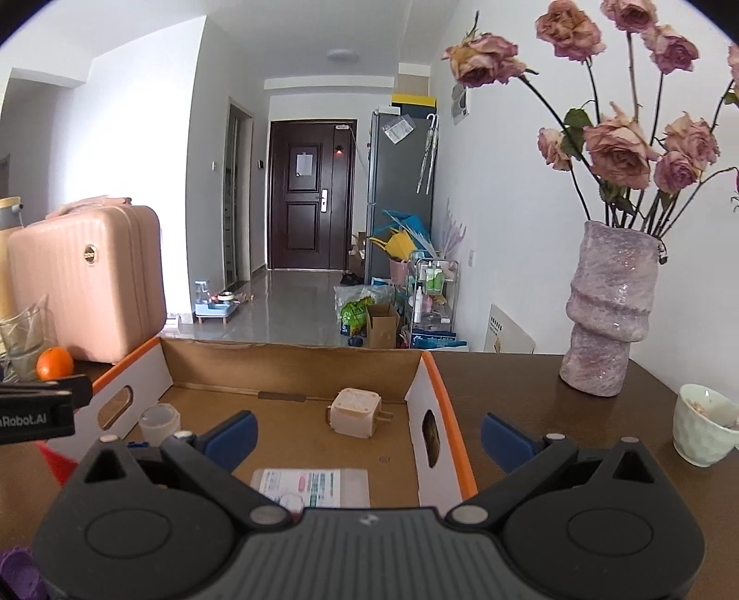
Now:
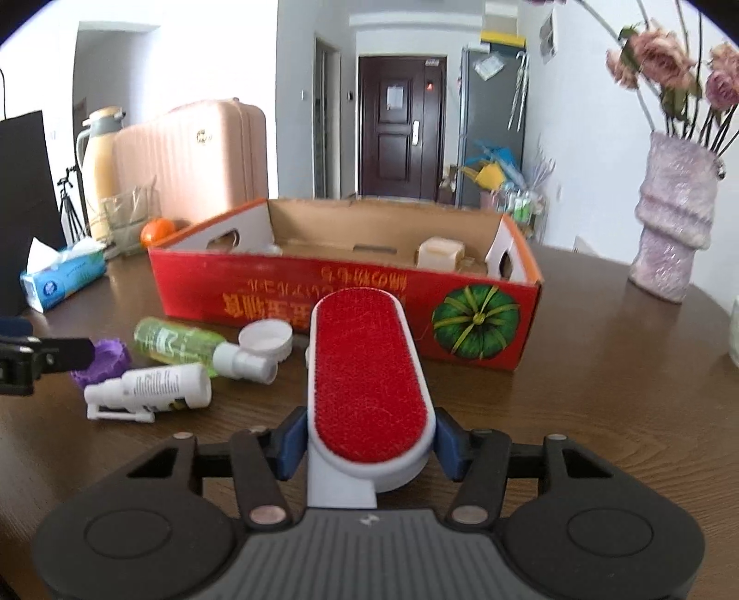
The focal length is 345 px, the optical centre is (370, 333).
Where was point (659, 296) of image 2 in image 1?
[594, 394]
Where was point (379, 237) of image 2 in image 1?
[286, 382]
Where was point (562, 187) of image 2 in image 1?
[474, 252]
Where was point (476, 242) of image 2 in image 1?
[394, 384]
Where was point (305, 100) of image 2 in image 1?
[216, 171]
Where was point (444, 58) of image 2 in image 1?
[354, 122]
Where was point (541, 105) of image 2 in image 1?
[450, 167]
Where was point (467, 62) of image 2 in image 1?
[377, 125]
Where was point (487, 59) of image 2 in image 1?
[398, 122]
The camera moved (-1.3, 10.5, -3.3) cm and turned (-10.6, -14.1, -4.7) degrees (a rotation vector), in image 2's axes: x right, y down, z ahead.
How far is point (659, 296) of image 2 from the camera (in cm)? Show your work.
In image 1: (594, 394)
Lens distortion: too large to triangulate
Depth by eye ≈ 37.6 cm
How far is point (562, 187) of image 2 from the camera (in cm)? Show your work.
In image 1: (474, 252)
Lens distortion: too large to triangulate
Depth by eye ≈ 145.7 cm
